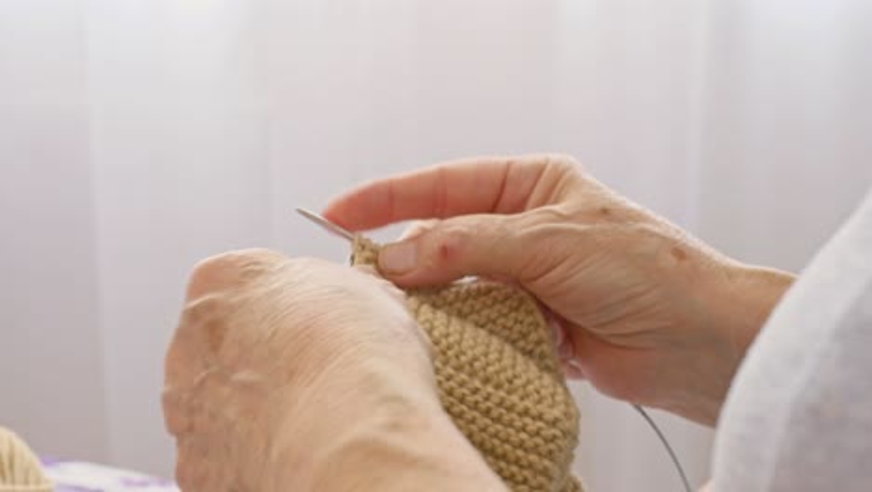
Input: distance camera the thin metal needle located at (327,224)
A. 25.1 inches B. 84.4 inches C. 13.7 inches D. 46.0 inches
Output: A. 25.1 inches
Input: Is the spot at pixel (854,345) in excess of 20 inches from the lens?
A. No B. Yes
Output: A. No
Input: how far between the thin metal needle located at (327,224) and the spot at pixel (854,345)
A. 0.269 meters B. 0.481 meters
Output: A. 0.269 meters
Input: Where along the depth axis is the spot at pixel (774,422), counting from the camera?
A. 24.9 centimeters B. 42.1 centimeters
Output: B. 42.1 centimeters
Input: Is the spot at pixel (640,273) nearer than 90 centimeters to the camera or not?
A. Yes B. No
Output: A. Yes
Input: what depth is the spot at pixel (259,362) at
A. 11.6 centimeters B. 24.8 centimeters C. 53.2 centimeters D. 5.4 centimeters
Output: C. 53.2 centimeters
